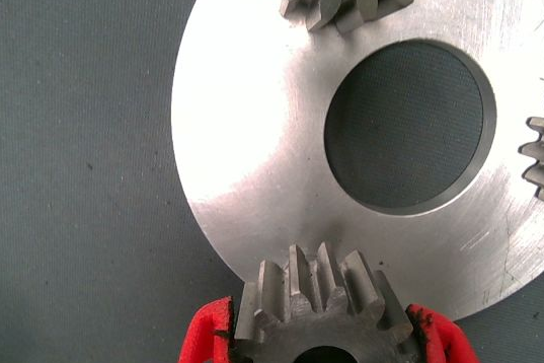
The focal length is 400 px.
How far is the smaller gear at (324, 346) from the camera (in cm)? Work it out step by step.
Actual span: about 3.7 cm
Edges: (237, 352), (412, 340)
Span in the image = sqrt((412 - 237)^2 + (352 - 340)^2) = 175 px
Depth = focal length * actual span / span in the image = 400 * 3.7 / 175 = 8.5 cm
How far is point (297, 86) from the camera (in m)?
0.112
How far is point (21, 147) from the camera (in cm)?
12.2
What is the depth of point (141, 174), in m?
0.125
